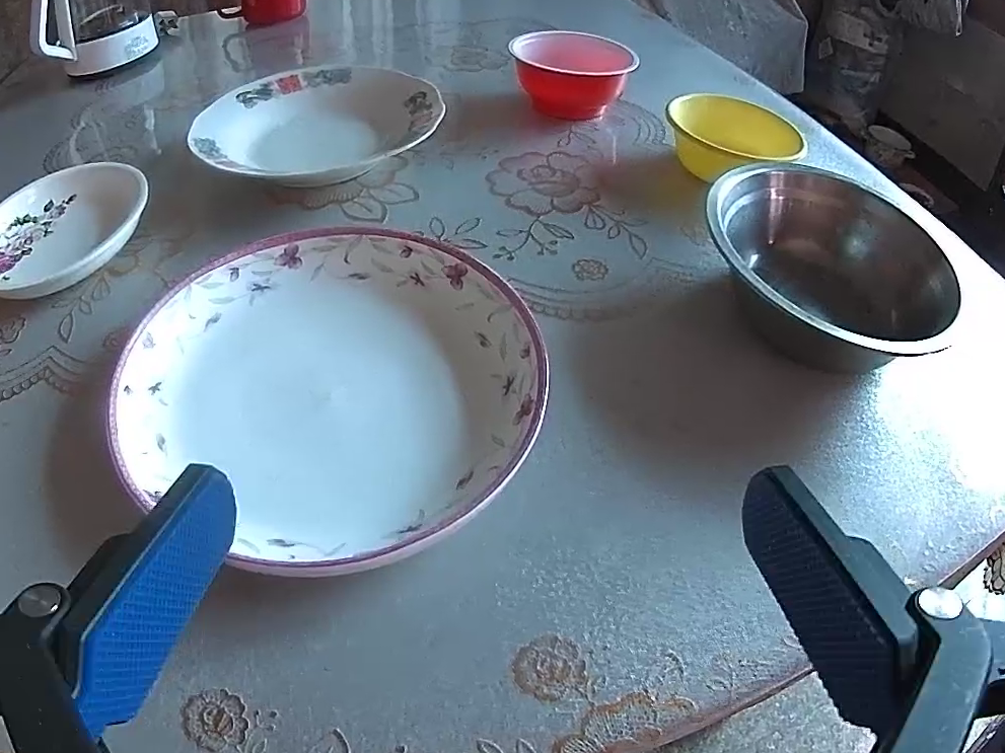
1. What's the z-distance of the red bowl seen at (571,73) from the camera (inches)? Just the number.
19.0
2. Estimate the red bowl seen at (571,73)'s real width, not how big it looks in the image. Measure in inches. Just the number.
3.7
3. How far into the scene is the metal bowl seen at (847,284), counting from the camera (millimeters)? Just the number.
355
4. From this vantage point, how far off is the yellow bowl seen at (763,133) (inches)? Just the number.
18.9
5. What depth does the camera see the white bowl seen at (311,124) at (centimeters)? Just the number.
49.7
